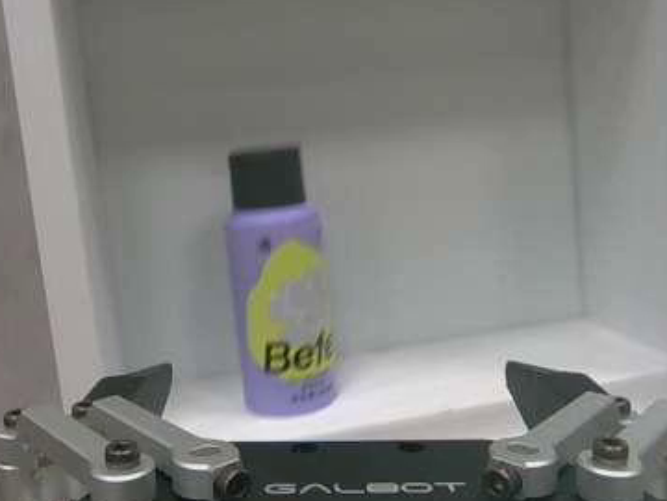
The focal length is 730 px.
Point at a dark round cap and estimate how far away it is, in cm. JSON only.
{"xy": [265, 173], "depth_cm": 33.1}
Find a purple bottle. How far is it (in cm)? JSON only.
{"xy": [273, 229], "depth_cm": 33.0}
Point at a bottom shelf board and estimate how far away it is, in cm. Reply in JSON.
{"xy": [434, 390], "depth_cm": 35.2}
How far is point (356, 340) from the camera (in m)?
0.409
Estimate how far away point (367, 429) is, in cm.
32.4
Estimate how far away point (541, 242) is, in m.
0.423
